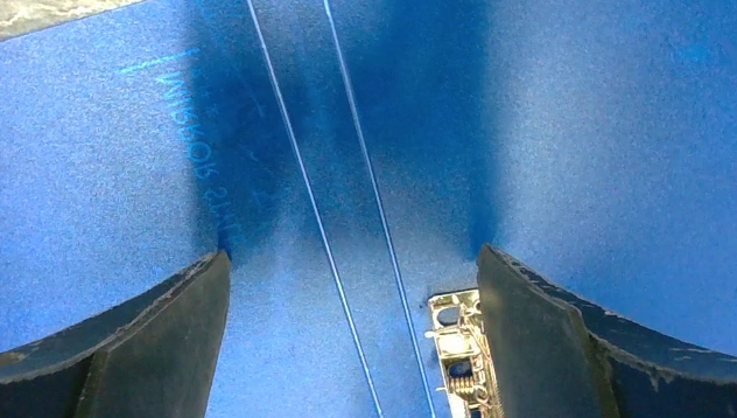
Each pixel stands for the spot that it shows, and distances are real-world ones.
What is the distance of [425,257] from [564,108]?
0.196ft

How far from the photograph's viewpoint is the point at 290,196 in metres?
0.145

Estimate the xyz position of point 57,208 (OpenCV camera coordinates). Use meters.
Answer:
(-0.087, 0.000, 0.139)

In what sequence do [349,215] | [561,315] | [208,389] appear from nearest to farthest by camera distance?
[561,315], [208,389], [349,215]

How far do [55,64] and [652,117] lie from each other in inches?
6.44

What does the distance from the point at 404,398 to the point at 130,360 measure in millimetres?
119

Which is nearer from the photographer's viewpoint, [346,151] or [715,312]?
[346,151]

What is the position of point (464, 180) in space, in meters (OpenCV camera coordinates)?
(0.028, -0.008, 0.149)

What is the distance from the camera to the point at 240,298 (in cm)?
15.7

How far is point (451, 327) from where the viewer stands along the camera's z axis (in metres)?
0.170

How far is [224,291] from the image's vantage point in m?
0.143

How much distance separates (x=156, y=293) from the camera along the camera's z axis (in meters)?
0.108

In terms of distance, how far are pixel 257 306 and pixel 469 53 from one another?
9.8 cm

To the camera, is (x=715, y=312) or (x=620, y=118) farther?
(x=715, y=312)

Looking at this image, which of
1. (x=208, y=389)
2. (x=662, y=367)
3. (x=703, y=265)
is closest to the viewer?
(x=662, y=367)

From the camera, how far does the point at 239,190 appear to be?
14.3cm

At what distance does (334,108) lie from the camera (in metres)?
0.136

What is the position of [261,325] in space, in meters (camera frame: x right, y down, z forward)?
(-0.034, 0.037, 0.162)

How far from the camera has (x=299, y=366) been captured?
0.170m

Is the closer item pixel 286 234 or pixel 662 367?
pixel 662 367

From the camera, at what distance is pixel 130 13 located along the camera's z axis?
0.121m

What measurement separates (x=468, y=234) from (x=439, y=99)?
43 millimetres

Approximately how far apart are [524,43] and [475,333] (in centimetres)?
9.4
